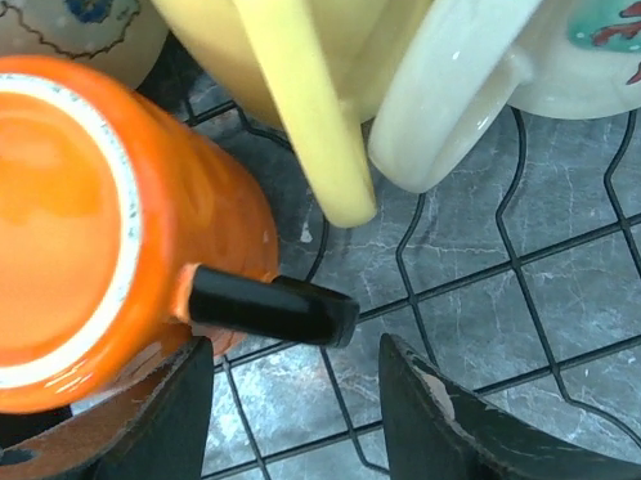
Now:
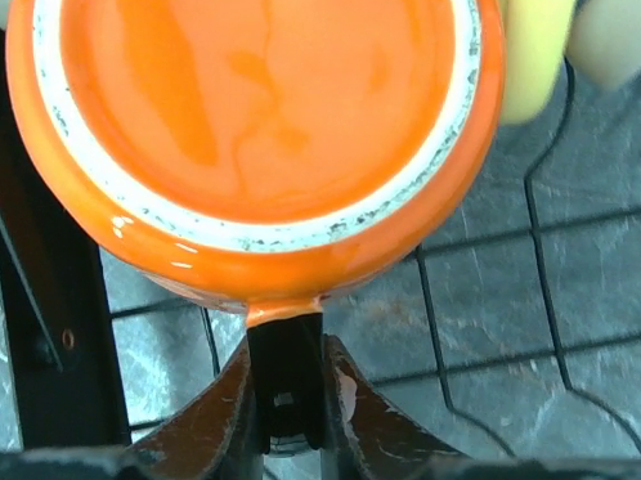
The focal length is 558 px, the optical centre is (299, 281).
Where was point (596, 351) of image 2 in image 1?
[503, 389]
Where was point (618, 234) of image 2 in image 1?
[505, 280]
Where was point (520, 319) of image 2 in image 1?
hidden
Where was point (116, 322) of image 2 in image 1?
hidden
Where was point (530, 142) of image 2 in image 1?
[414, 209]
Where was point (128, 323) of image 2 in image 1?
hidden
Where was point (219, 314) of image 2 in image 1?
hidden
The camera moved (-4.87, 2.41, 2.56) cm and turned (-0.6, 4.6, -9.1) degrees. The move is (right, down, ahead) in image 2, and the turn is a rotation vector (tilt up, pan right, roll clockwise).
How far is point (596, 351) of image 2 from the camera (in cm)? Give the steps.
Match in image 1: (503, 389)
Lens distortion: small
Corrected for the turn = (503, 389) rotated by (0.6, -4.6, 9.1) degrees = (435, 407)
Shift in x = 435 - 596 = -161 px
Pixels from centre = 435 - 299 = 136 px
Depth = (focal length × move right - pixels from centre × move ahead) / shift = (558 × (-4.87) - 136 × 2.56) / (-161) = (-2717.46 - 348.16) / (-161) = -3065.62 / (-161) = 19.0 cm
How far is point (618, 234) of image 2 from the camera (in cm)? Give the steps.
Match in image 1: (505, 280)
Lens distortion: small
Corrected for the turn = (505, 280) rotated by (0.6, -4.6, 9.1) degrees = (454, 303)
Shift in x = 454 - 618 = -164 px
Pixels from centre = 454 - 299 = 155 px
Depth = (focal length × move right - pixels from centre × move ahead) / shift = (558 × (-4.87) - 155 × 2.56) / (-164) = (-2717.46 - 396.8) / (-164) = -3114.26 / (-164) = 19.0 cm
